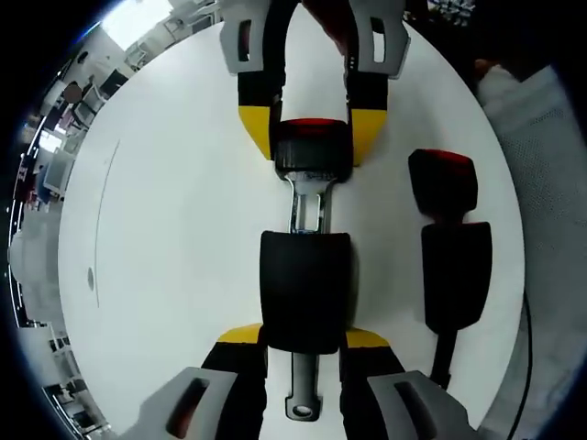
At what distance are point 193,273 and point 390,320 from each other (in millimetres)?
158

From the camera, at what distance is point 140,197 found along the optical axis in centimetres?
16.4

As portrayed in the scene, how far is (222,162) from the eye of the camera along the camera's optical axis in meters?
0.151

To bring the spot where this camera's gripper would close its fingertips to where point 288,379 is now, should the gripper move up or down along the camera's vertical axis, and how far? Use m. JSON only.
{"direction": "down", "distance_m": 0.055}

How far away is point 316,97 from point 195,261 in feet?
0.595

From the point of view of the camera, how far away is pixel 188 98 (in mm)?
177

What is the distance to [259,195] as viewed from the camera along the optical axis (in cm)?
14.2

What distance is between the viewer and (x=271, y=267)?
0.334 ft

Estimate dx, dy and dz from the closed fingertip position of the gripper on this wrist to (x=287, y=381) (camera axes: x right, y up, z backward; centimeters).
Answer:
(-1.5, -5.8, -0.5)

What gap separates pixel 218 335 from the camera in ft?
0.434

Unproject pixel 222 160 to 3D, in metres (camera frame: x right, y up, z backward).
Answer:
(-0.070, 0.064, -0.151)

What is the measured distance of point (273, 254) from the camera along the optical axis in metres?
0.103

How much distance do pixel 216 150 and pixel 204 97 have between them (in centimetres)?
9.9

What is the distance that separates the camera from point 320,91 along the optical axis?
0.491 feet

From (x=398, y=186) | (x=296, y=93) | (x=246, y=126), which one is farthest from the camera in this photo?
(x=296, y=93)

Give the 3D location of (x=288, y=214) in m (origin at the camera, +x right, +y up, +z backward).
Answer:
(-0.010, 0.013, -0.137)

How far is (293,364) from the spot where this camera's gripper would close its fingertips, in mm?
37

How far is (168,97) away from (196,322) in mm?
311

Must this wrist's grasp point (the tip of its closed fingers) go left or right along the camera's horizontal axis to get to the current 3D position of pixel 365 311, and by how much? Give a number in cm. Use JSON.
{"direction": "right", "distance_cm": 4.0}

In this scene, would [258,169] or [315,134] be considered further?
[258,169]

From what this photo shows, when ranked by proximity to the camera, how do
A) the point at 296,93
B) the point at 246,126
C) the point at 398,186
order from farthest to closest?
the point at 296,93 → the point at 398,186 → the point at 246,126

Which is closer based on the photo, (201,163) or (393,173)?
(393,173)

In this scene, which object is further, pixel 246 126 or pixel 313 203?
pixel 313 203

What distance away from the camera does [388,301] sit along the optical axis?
120 mm

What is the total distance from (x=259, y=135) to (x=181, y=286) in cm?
13.8

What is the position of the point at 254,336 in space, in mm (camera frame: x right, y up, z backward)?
(-24, -51, -85)

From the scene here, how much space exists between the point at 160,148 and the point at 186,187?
0.285 ft
